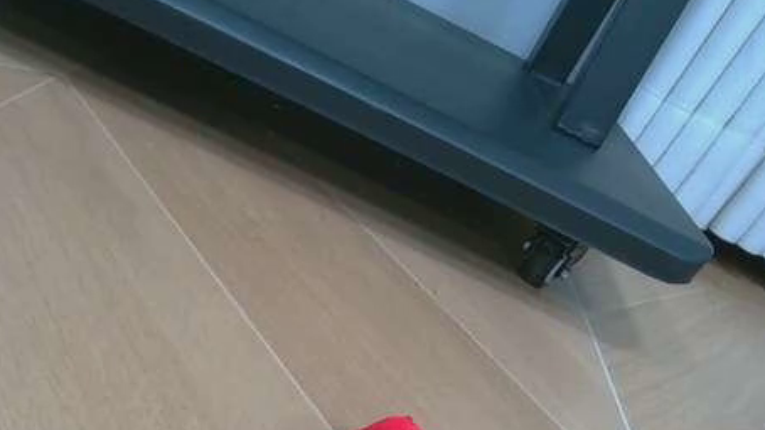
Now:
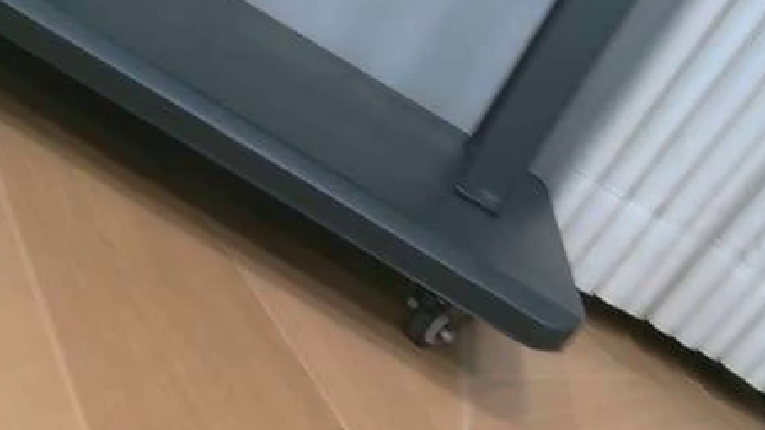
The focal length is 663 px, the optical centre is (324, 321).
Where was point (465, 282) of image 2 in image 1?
[601, 222]
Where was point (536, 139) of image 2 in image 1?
[636, 66]
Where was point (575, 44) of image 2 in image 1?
out of view
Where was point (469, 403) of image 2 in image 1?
[595, 337]
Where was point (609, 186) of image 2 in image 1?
[677, 101]
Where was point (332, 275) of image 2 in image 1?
[439, 223]
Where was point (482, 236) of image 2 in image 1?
[597, 173]
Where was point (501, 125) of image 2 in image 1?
[600, 55]
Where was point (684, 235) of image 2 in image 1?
[752, 144]
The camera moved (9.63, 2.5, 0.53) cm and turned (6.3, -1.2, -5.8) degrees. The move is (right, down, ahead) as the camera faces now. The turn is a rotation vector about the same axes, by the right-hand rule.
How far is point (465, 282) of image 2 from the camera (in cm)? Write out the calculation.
Match in image 1: (601, 222)
Lens distortion: small
With the camera's turn undone = (601, 222) rotated by (-6.3, 1.2, 5.8) degrees = (620, 324)
Disparity in x = 620 - 465 = 155 px
Pixels from centre = 620 - 324 = 296 px
Depth = (focal length · move right - pixels from centre · move ahead) / disparity = (663 · 9.63 - 296 · 0.53) / 155 = (6384.69 - 156.88) / 155 = 6227.81 / 155 = 40.2 cm
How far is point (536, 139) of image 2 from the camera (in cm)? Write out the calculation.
Match in image 1: (636, 66)
Lens distortion: small
With the camera's turn undone = (636, 66) rotated by (-6.3, 1.2, 5.8) degrees = (663, 177)
Disparity in x = 663 - 536 = 127 px
Pixels from centre = 663 - 324 = 339 px
Depth = (focal length · move right - pixels from centre · move ahead) / disparity = (663 · 9.63 - 339 · 0.53) / 127 = (6384.69 - 179.67) / 127 = 6205.02 / 127 = 48.9 cm
